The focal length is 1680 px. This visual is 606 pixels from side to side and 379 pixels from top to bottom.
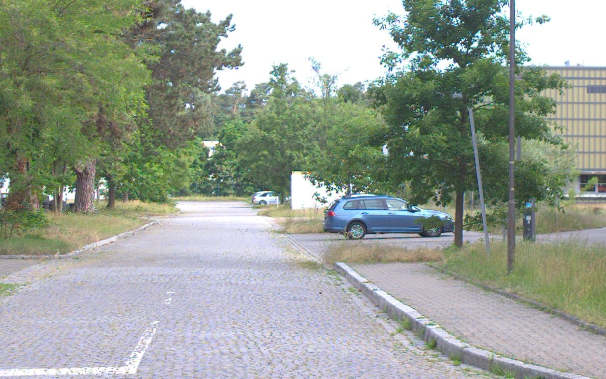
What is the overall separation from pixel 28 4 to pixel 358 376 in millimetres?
24157

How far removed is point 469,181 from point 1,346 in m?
20.8

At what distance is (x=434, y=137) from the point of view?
34.7 meters

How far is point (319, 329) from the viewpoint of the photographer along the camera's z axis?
764 inches

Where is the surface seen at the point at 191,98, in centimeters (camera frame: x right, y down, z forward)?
(-471, -381, 7093)

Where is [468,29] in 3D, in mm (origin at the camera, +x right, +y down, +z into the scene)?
(3600, -3446, 36739)

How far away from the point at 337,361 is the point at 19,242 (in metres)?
25.9

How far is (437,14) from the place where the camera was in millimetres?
36853

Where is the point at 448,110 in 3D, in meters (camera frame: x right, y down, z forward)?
(2.99, -1.61, 34.86)

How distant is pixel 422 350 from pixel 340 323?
2.71 meters

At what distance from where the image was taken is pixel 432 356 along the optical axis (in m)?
17.3

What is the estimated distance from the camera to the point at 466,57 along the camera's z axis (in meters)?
38.6

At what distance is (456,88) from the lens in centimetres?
3624

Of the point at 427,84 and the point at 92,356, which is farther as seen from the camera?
the point at 427,84

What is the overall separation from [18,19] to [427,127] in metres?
9.48

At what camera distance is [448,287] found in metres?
26.4

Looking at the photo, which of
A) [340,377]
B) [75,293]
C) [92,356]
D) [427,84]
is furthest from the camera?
[427,84]

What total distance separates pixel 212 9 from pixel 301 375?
193ft

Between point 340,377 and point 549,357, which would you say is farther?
point 549,357

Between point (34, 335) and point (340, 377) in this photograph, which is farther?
point (34, 335)

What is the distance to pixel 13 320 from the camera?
68.0ft

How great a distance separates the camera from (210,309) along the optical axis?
2149cm

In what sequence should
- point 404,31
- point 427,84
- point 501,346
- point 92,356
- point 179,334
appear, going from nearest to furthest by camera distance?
point 92,356 < point 501,346 < point 179,334 < point 427,84 < point 404,31
